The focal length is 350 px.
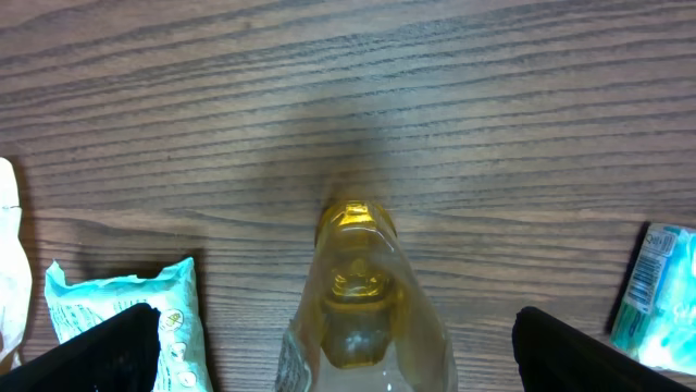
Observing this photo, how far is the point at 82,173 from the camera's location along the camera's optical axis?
7.91 inches

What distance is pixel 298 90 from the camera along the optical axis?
0.19 m

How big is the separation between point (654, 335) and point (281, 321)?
0.20 metres

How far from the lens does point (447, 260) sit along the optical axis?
0.21 metres

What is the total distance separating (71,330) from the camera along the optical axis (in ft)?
0.61

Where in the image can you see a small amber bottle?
[365,294]

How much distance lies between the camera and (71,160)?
7.88 inches

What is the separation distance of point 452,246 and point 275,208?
0.10 m

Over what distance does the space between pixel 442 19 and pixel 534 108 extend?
0.07m

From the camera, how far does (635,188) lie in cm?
19.8

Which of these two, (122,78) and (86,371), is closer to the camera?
(86,371)

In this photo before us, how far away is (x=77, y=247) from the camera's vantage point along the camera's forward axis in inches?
8.17

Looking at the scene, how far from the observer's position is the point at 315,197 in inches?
7.91

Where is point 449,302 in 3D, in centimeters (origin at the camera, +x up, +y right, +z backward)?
(-6.4, 6.3, -20.9)

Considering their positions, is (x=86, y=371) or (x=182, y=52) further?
(x=182, y=52)

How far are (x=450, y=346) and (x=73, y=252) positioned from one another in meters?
0.23

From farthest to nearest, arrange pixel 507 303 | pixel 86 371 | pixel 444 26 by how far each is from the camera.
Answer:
pixel 507 303
pixel 444 26
pixel 86 371

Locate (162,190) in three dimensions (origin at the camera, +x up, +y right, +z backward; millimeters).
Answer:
(2, -105, -202)
